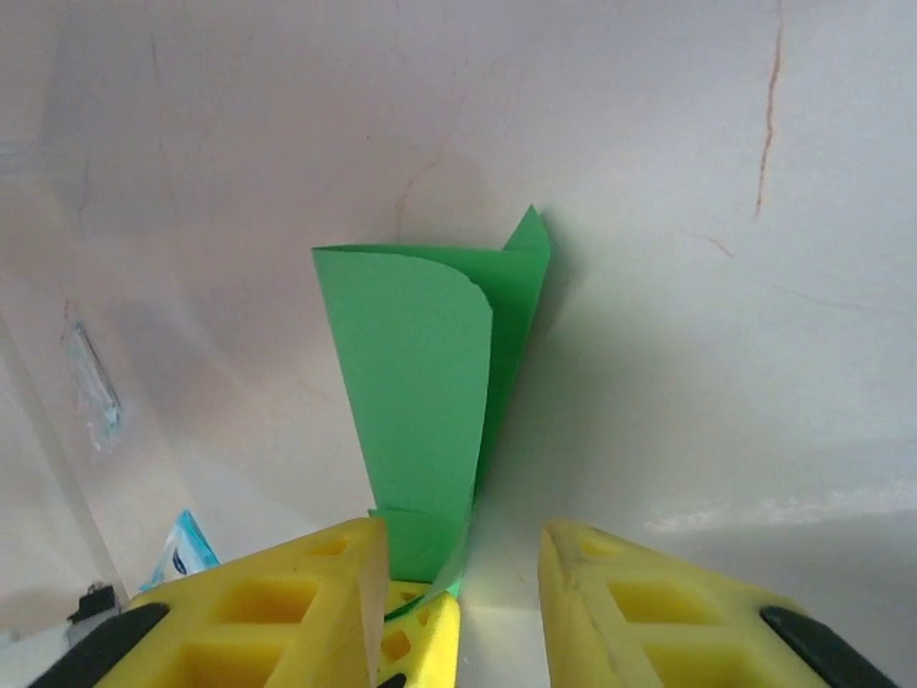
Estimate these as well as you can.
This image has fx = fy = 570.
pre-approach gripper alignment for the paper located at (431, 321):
Left 0.3 in and up 0.4 in.
